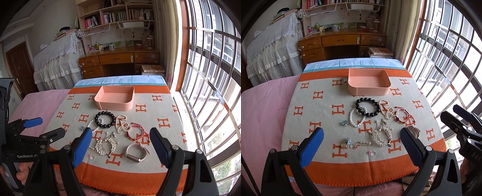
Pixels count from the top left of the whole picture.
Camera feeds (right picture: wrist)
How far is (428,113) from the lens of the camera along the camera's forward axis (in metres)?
0.341

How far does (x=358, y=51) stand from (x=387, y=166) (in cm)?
149.0

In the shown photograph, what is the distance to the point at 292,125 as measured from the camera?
28.2cm

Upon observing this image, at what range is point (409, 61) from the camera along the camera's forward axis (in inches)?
37.62

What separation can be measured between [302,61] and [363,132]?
149.7 cm

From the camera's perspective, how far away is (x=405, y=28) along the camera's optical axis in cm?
55.9

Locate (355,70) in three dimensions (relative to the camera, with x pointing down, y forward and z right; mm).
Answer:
(-152, 424, -25)

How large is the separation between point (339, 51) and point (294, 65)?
787mm

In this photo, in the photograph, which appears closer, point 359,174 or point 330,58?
point 359,174

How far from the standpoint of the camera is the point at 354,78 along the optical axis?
441mm

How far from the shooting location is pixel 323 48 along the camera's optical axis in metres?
1.019

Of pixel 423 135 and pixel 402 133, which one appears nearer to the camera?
pixel 402 133

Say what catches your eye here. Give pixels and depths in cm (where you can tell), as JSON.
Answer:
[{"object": "peach tray", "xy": [369, 90], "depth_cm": 36.0}, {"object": "red cord bracelet", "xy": [404, 116]}, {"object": "white pearl bracelet", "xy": [358, 117]}, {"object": "black bead bracelet", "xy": [368, 107]}, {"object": "pearl pin", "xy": [364, 143], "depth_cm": 26.7}, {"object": "pearl strand", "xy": [388, 110]}]

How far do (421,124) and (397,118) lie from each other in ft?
0.394

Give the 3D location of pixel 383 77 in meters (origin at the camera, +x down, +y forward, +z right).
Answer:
(-0.120, 0.434, 0.112)

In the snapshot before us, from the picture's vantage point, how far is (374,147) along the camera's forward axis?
0.857ft

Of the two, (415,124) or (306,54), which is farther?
(306,54)

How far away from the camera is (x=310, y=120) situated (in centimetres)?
30.2
